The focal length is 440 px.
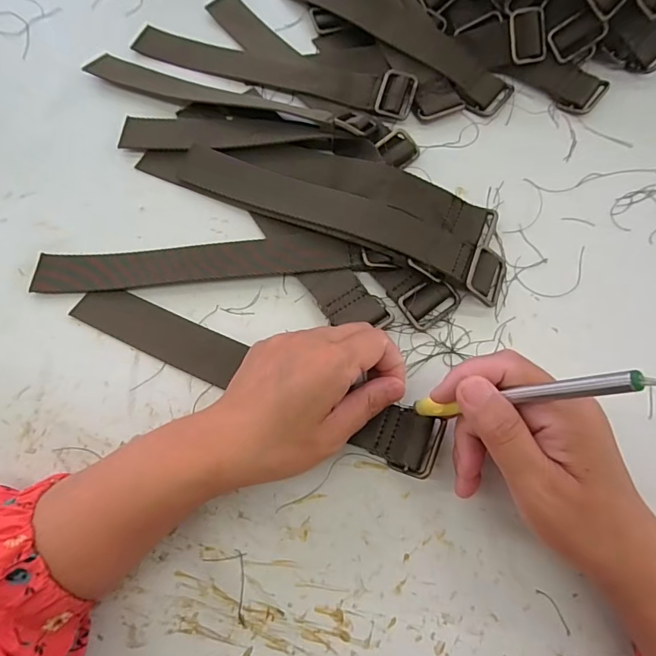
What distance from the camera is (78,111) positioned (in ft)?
1.293

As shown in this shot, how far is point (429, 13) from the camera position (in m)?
0.402

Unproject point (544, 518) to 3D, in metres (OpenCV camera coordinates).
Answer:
(0.102, 0.090, 0.207)

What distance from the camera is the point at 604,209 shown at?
34.8 centimetres

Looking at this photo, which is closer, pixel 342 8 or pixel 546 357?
pixel 546 357

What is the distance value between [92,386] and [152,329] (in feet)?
0.179

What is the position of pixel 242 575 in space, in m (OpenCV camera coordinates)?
(-0.050, 0.145, 0.257)

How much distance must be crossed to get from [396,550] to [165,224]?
0.294 m

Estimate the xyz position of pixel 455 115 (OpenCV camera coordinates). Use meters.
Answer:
(0.111, -0.184, 0.382)

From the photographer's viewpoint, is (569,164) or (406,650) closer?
(406,650)

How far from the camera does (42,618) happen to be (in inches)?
8.10

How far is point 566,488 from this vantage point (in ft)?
0.665

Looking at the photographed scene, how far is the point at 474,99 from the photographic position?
382mm

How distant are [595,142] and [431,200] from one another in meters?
0.161

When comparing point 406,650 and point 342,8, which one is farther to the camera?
point 342,8

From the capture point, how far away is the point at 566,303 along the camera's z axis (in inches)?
12.70

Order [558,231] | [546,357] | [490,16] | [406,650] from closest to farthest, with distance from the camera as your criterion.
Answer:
[406,650], [546,357], [558,231], [490,16]

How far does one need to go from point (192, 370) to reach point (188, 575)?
0.128 meters

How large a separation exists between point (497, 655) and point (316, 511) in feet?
0.412

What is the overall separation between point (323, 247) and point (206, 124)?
161mm

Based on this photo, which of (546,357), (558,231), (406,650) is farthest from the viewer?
(558,231)

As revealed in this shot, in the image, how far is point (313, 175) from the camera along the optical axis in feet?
1.165

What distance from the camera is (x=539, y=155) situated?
1.216 ft
